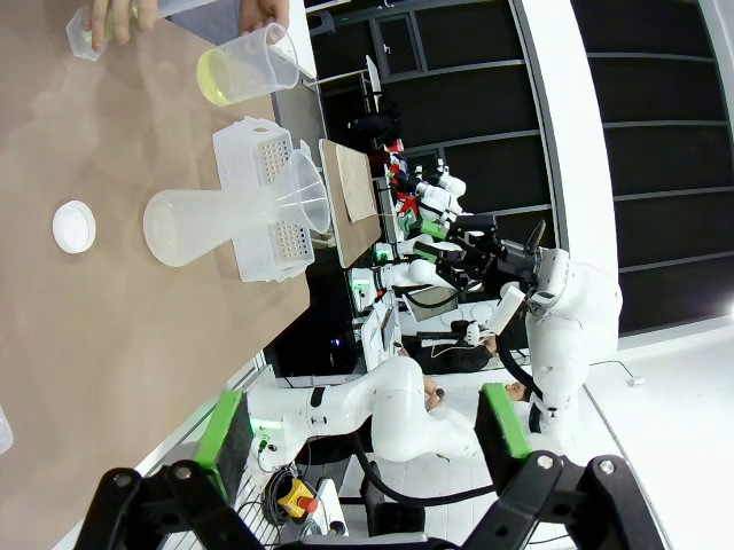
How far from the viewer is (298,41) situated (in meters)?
1.208

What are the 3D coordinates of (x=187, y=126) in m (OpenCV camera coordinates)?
(-0.281, -0.247, 0.580)

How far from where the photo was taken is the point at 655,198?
404.5 cm

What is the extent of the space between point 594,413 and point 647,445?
77.1 centimetres

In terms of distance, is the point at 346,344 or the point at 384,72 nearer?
the point at 346,344

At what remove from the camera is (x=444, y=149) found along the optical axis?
456.2 centimetres

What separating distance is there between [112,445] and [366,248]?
2024 mm

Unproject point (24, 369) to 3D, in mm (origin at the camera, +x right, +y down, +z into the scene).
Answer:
(-300, 76, 270)

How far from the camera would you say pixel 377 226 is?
2.727m

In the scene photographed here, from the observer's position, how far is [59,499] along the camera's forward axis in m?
0.268

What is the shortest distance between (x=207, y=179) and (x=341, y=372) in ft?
7.868

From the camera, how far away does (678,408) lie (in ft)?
10.009

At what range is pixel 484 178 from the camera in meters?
4.584

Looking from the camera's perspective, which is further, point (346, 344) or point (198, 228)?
point (346, 344)

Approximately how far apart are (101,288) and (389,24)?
4.936 metres

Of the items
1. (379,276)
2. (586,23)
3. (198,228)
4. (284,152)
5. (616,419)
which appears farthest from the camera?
(586,23)

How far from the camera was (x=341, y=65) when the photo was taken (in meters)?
4.443

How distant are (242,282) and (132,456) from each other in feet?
1.260

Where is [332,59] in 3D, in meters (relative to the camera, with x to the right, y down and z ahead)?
(-0.403, -2.665, 4.432)

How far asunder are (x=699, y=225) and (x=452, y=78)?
3606mm

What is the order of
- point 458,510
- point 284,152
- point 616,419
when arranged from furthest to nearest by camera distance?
1. point 616,419
2. point 458,510
3. point 284,152

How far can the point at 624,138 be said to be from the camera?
3932mm
